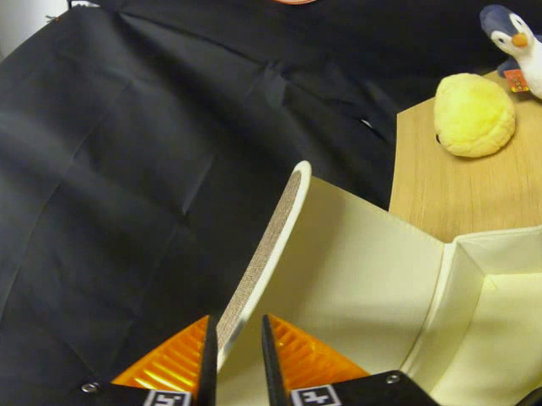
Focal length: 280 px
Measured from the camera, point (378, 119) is 86.5 cm away.
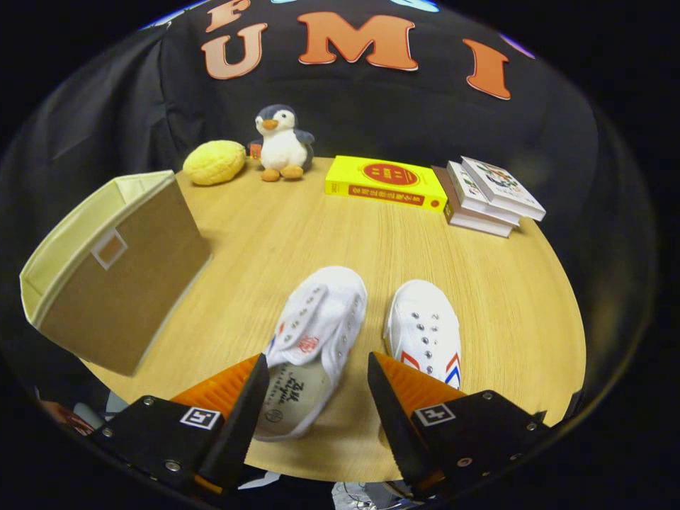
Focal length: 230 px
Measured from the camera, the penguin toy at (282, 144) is 47.6 cm away.
